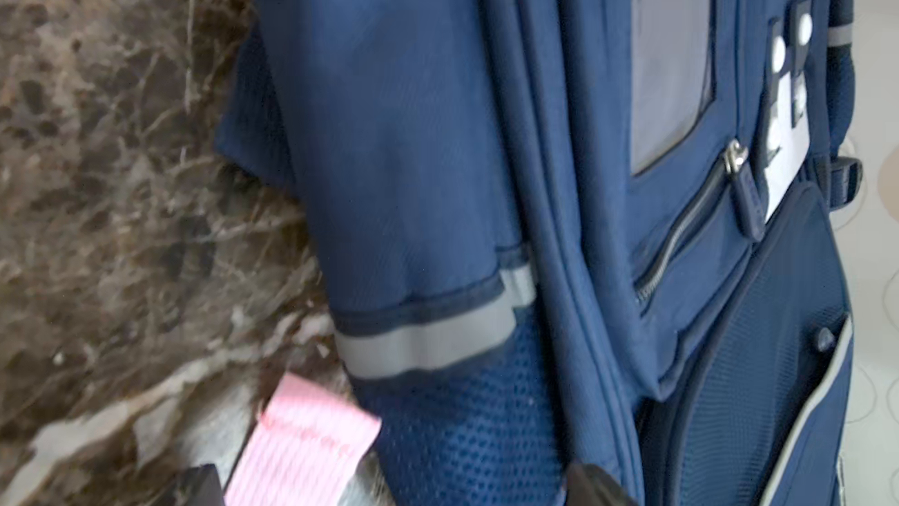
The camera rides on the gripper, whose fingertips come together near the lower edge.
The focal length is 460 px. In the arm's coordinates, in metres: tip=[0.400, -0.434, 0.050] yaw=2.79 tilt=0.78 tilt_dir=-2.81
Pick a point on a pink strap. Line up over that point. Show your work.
Pink strap: at (311, 439)
Spot straight below the gripper: (345, 449)
Offset right in the image ≈ -0.006 m
Offset up in the image ≈ 0.001 m
Image right, in the arm's axes = (cos(yaw), sin(yaw)) = (cos(2.79), sin(2.79)) = (-0.939, 0.344)
Image up, in the arm's axes = (-sin(yaw), cos(yaw)) = (-0.344, -0.939)
Move = offset right × image right + offset up × image up = -0.006 × (-0.939, 0.344) + 0.001 × (-0.344, -0.939) = (0.005, -0.003) m
Goal = tip + move = (0.400, -0.434) + (0.005, -0.003) = (0.405, -0.437) m
Distance to move = √(0.005² + (-0.003)²) = 0.006 m
Lined up already (within 0.02 m)? 0.006 < 0.02, so yes
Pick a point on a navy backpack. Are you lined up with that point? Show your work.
Navy backpack: at (541, 97)
Spot straight below the gripper: (345, 449)
Offset right in the image ≈ 0.026 m
Offset up in the image ≈ 0.074 m
Image right, in the arm's axes = (cos(yaw), sin(yaw)) = (cos(2.79), sin(2.79)) = (-0.939, 0.344)
Image up, in the arm's axes = (-sin(yaw), cos(yaw)) = (-0.344, -0.939)
Move = offset right × image right + offset up × image up = 0.026 × (-0.939, 0.344) + 0.074 × (-0.344, -0.939) = (-0.050, -0.061) m
Goal = tip + move = (0.400, -0.434) + (-0.050, -0.061) = (0.350, -0.495) m
Distance to move = √((-0.050)² + (-0.061)²) = 0.079 m
Lined up (within 0.02 m)? 0.079 ≥ 0.02, so no
